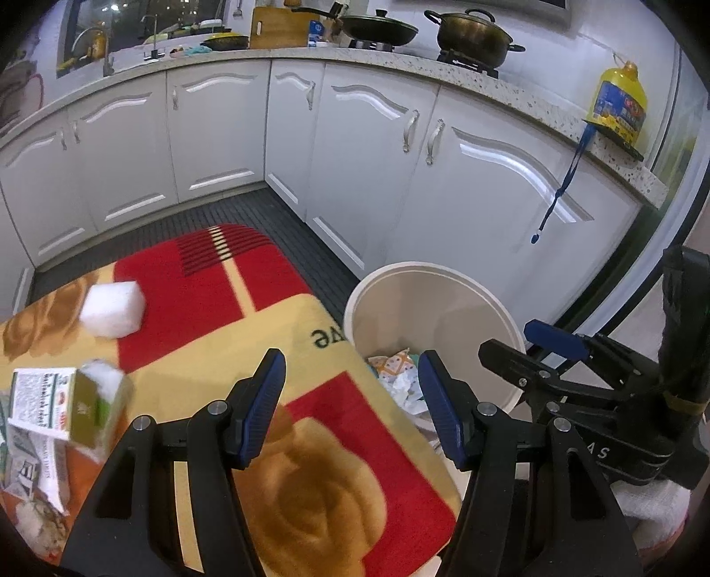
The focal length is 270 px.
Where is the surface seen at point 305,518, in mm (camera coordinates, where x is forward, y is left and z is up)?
(125, 28, -142)

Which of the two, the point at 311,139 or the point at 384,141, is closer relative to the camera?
the point at 384,141

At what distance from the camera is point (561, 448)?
51 mm

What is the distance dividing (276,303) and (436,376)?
0.560 feet

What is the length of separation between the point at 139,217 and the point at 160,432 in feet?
4.514

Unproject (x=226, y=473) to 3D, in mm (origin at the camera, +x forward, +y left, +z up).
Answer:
(52, 31, -46)

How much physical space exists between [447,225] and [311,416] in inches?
20.10

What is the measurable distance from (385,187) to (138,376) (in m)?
0.661

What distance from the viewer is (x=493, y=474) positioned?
0.162 ft

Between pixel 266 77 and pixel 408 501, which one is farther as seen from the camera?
pixel 266 77

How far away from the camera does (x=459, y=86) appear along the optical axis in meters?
0.374

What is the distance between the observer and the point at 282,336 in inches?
8.44

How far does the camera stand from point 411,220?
0.644 metres

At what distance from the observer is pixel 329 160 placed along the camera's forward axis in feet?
2.678

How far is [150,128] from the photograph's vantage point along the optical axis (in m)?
0.746

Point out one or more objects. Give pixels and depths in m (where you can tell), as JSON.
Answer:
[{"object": "white foam block", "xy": [113, 308]}, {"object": "cream waste bin", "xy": [488, 306], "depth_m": 0.399}, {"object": "yellow oil bottle", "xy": [619, 102]}, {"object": "white wad", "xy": [104, 377]}]

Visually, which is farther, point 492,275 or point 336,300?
point 336,300

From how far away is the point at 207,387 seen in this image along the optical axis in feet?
0.563
